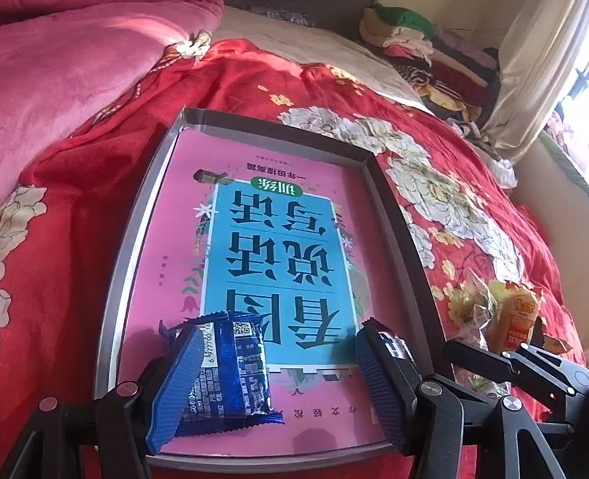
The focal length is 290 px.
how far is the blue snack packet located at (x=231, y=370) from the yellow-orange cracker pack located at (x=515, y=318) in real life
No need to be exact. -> Around 27 cm, point to point.
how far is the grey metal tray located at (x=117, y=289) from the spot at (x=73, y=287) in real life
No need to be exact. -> Around 5 cm, point to point.
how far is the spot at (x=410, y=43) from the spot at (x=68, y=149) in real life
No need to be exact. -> Around 177 cm, point to point.
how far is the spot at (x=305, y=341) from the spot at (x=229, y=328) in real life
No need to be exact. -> Around 6 cm, point to point.
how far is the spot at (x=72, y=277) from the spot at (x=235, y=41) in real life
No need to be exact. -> Around 58 cm, point to point.
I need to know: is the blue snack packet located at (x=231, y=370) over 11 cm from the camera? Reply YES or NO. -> YES.
